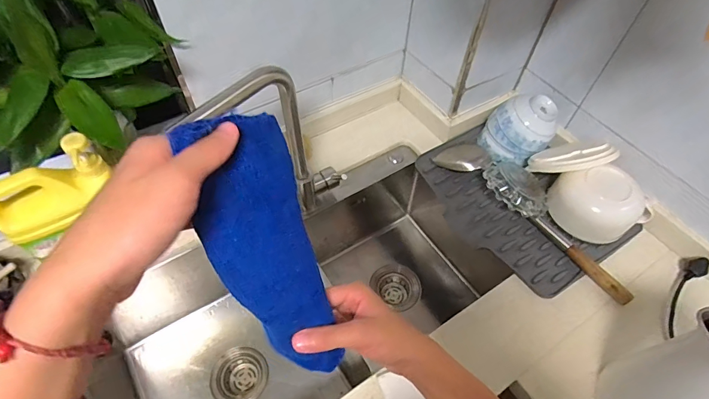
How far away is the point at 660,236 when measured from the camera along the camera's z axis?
725 millimetres

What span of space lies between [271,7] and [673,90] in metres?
0.626

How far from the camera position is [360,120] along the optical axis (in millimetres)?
894

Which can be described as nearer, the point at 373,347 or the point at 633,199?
the point at 373,347

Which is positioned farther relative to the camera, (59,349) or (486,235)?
(486,235)

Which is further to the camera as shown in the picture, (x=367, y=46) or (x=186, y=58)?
(x=367, y=46)

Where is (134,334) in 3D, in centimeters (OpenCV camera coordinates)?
(-42.6, 26.1, 77.5)

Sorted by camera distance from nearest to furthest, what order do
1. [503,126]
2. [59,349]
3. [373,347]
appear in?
[59,349], [373,347], [503,126]

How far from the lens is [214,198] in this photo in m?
0.251

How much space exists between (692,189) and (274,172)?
72.4cm

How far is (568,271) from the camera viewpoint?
2.256ft

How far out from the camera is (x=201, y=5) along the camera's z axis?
1.865 feet

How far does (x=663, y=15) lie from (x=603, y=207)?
0.963ft

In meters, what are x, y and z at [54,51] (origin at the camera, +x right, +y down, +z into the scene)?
(-0.360, -0.178, 0.479)

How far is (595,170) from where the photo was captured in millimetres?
682

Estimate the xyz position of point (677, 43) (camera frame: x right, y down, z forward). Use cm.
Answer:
(44.6, -21.6, 55.3)

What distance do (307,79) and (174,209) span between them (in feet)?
2.008

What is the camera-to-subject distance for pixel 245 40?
0.644 meters

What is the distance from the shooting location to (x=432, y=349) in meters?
0.354

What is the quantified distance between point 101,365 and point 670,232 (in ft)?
3.259

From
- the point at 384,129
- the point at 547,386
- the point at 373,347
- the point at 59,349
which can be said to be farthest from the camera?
the point at 384,129

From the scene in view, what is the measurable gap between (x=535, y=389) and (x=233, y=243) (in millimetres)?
521

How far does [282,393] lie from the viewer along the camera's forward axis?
2.499 ft
